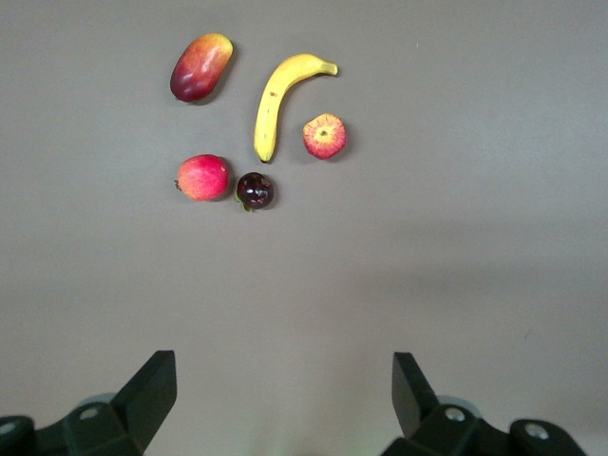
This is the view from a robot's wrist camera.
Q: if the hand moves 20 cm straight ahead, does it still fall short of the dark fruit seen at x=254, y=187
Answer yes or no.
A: yes
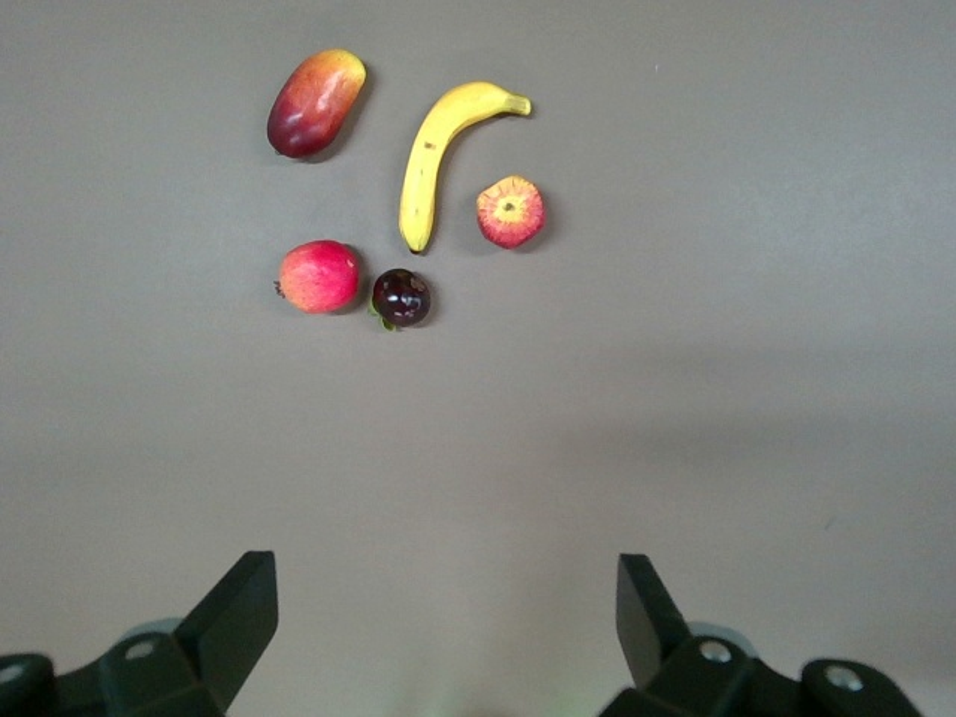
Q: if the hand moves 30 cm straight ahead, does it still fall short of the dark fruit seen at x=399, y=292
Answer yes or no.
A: yes
